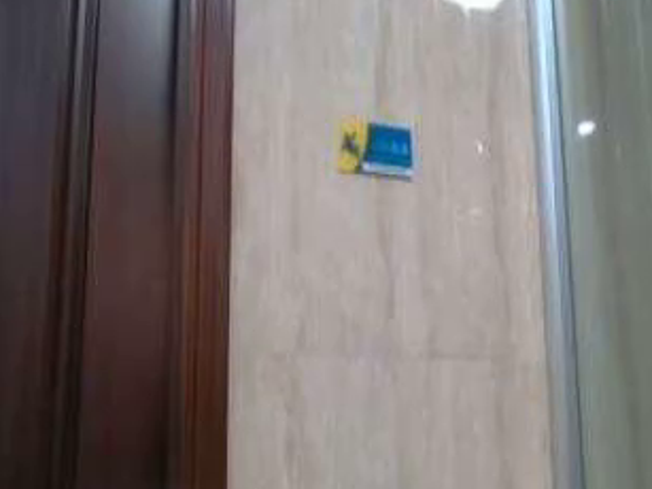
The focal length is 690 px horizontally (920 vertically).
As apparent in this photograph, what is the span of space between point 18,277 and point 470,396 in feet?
2.099

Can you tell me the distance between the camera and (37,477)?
0.929m

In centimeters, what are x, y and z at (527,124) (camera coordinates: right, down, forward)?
(33.6, -15.0, 112.3)

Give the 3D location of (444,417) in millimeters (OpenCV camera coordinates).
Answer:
(175, 188, 985)

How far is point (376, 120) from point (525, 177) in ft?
0.843

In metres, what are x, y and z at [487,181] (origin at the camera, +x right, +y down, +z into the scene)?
(0.259, -0.076, 1.083)

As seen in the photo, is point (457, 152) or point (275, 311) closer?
point (275, 311)

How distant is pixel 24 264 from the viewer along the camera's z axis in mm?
977

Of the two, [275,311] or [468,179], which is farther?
[468,179]

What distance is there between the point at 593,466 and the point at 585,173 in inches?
13.74

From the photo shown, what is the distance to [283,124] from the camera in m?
1.021

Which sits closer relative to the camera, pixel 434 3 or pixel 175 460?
pixel 175 460

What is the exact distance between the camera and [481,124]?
1101 millimetres

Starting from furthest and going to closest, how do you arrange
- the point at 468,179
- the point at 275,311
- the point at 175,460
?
the point at 468,179 → the point at 275,311 → the point at 175,460

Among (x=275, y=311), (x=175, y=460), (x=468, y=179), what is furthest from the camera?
(x=468, y=179)

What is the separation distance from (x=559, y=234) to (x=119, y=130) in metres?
0.675

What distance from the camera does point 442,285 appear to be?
1027 mm

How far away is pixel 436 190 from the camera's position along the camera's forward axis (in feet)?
3.469

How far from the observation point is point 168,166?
1.042 meters

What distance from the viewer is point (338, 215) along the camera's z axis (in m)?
1.010

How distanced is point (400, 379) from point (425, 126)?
0.302m

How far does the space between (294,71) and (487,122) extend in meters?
0.316

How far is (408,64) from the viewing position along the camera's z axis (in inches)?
42.87
